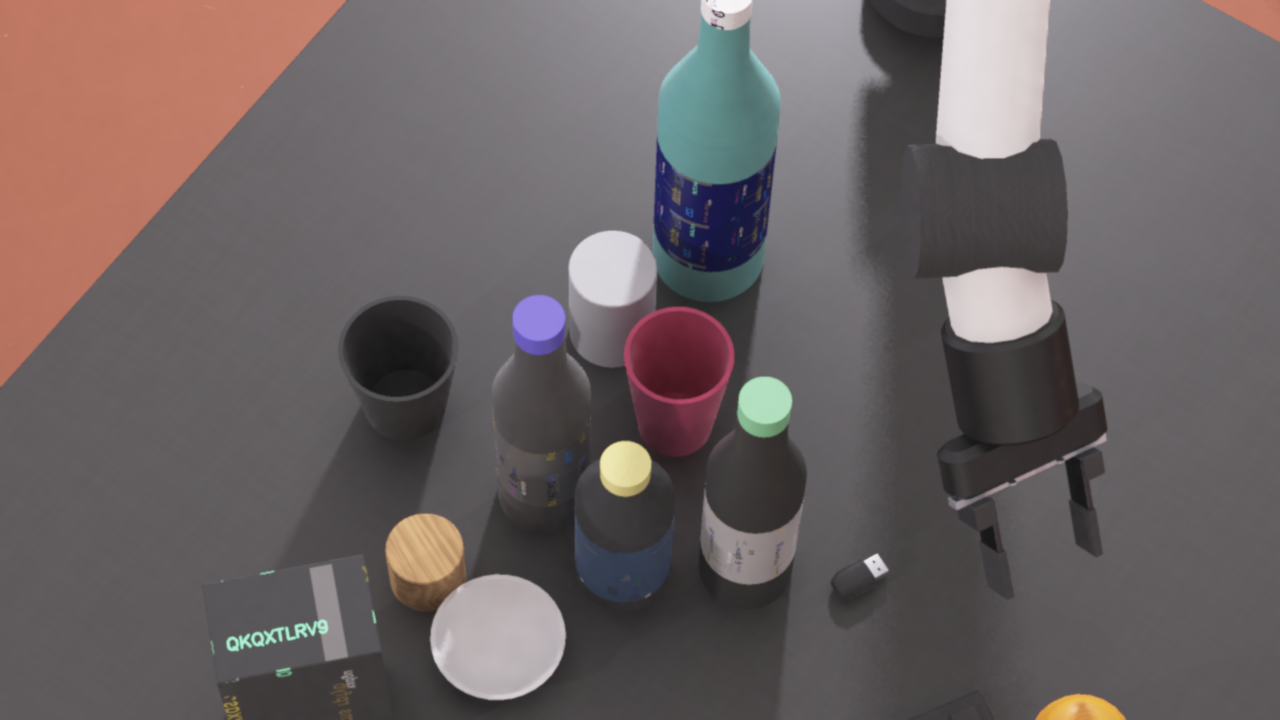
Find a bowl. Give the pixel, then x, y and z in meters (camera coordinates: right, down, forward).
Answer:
(498, 637), at (-0.089, 0.174, 1.748)

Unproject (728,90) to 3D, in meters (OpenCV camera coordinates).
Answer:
(0.053, -0.163, 1.677)

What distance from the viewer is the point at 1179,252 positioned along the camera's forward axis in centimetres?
189.3

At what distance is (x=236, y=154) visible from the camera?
191.9cm

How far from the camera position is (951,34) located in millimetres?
1556

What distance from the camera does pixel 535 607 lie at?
5.739 feet

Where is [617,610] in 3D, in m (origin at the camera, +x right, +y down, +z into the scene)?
(-0.014, 0.159, 1.761)

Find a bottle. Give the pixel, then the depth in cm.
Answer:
(753, 501), 163.4 cm

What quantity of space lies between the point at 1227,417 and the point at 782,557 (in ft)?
1.100

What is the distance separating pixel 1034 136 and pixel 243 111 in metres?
1.290

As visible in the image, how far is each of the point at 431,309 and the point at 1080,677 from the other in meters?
0.471

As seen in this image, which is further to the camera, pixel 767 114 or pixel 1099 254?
pixel 1099 254

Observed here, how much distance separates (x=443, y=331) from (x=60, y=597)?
0.967 ft

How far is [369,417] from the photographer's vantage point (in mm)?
1800

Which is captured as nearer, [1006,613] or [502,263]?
[1006,613]

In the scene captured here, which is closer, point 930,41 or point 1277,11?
point 930,41

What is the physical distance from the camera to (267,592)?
1582mm

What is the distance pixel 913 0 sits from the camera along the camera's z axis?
6.385 ft

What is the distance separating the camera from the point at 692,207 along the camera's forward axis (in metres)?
1.768
